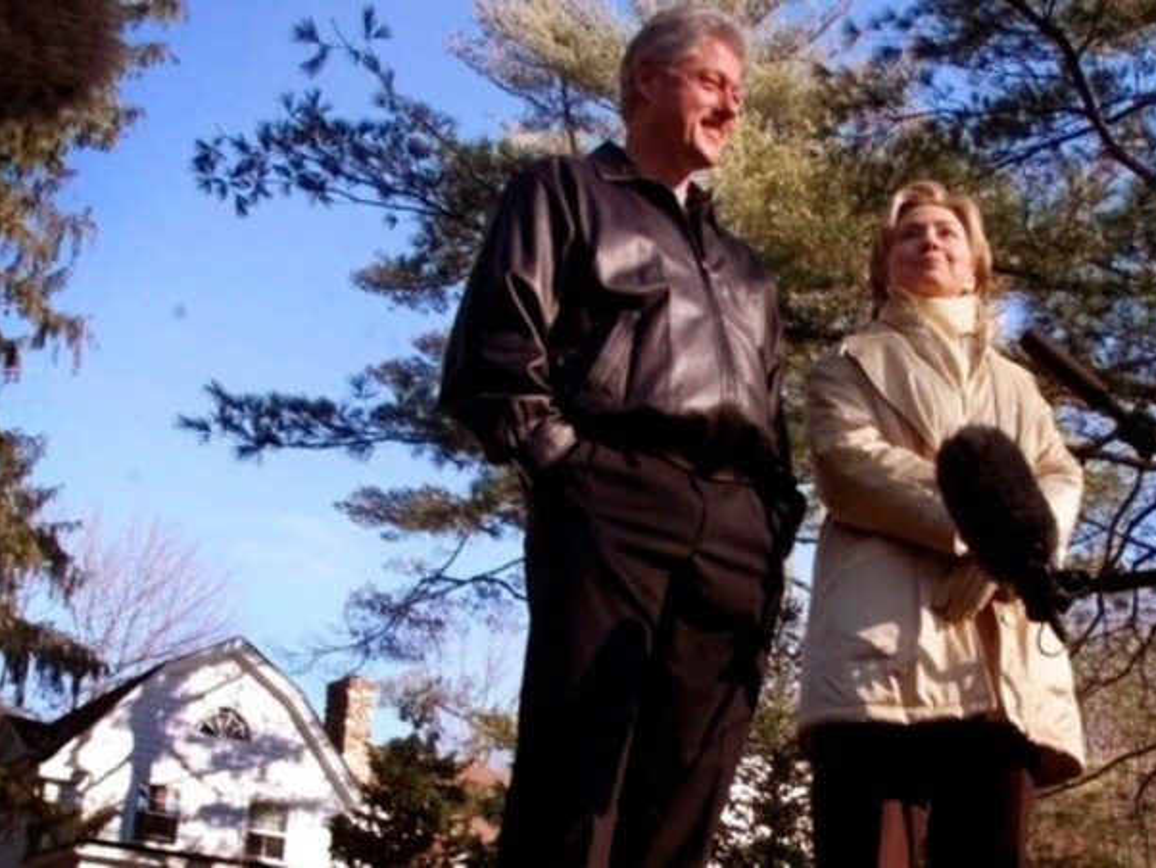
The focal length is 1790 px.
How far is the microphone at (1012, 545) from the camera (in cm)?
226.0
